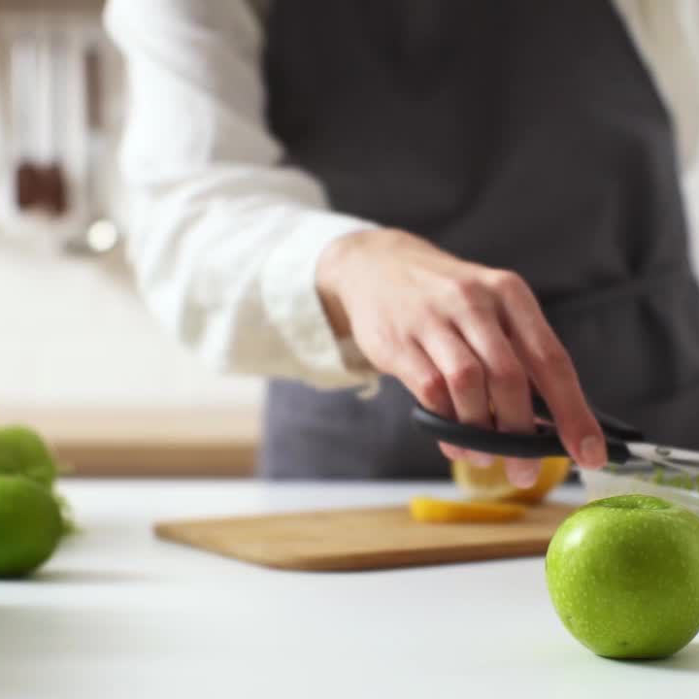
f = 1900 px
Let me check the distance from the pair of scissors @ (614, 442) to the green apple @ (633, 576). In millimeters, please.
146 millimeters
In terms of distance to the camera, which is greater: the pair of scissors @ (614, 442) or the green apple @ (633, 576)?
the pair of scissors
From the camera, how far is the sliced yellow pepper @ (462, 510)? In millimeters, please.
1123 millimeters
